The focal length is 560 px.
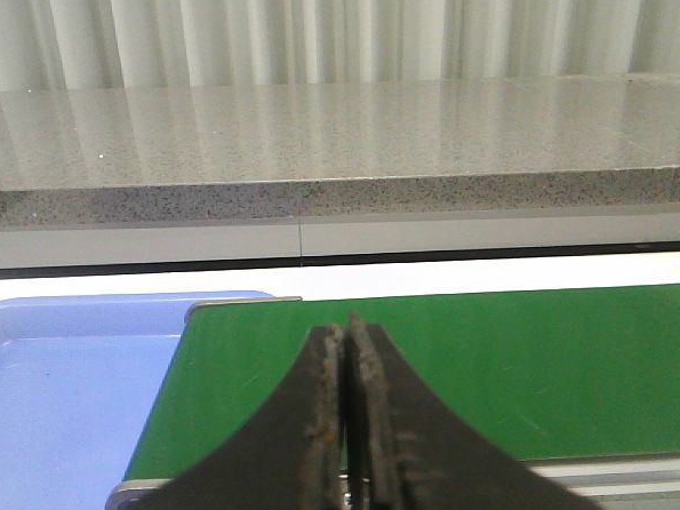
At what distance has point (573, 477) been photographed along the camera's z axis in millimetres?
256

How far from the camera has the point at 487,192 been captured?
552 millimetres

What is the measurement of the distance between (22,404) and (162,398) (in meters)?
0.162

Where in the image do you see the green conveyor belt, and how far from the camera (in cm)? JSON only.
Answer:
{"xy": [490, 363], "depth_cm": 31.7}

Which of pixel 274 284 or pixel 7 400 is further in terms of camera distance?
pixel 274 284

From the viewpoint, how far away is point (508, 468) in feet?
0.220

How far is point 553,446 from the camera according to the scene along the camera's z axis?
0.261m

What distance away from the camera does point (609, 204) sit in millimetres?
564

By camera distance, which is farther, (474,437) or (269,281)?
(269,281)

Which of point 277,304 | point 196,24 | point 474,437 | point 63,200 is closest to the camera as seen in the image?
point 474,437

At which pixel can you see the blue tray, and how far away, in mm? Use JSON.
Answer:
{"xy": [56, 384], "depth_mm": 416}

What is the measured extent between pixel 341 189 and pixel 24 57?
77.8cm

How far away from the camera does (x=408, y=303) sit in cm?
37.5

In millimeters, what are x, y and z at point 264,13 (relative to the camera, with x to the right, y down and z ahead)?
(-135, -434, 996)

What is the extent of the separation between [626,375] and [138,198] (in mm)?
438

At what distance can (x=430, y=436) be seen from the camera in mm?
75

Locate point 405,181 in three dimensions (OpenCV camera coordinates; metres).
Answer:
(0.063, -0.072, 0.543)

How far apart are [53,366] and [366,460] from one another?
0.419 m

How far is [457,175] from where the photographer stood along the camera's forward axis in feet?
1.783
